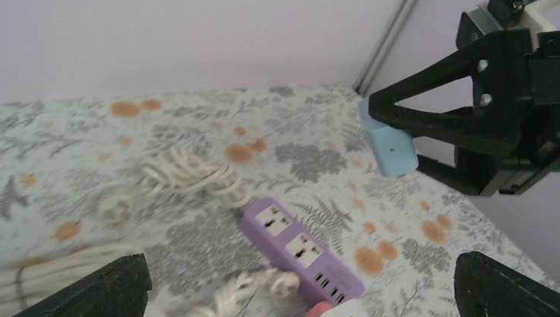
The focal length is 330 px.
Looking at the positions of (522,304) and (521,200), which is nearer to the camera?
(522,304)

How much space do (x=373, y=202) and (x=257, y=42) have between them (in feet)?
1.09

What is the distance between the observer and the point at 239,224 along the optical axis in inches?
15.71

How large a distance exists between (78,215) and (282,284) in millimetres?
229

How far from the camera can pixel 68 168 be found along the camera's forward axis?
39.3 cm

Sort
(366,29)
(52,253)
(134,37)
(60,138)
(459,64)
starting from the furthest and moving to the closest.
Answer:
(366,29) > (134,37) > (60,138) > (52,253) > (459,64)

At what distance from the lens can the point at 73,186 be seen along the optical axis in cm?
37.7

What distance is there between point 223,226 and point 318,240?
11.6 centimetres

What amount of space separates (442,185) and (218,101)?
17.29 inches

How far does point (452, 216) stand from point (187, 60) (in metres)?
0.51

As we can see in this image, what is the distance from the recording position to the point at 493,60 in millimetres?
159

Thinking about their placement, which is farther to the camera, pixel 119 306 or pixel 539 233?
pixel 539 233

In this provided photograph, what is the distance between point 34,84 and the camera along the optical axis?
43.5 cm

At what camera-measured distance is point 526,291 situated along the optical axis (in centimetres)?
6.5

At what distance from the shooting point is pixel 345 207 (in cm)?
48.5

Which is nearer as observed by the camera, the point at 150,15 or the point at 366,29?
the point at 150,15

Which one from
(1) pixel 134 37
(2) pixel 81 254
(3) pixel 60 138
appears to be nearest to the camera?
(2) pixel 81 254

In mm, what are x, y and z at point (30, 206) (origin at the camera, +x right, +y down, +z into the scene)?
(-258, 49, 347)

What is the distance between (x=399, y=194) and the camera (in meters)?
0.54

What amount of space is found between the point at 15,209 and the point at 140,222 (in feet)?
0.39

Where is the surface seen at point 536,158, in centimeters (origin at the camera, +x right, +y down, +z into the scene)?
(13.8, 0.0, 16.9)

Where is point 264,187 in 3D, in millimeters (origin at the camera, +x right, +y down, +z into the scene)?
(-21, 40, 465)

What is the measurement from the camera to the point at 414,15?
2.206ft
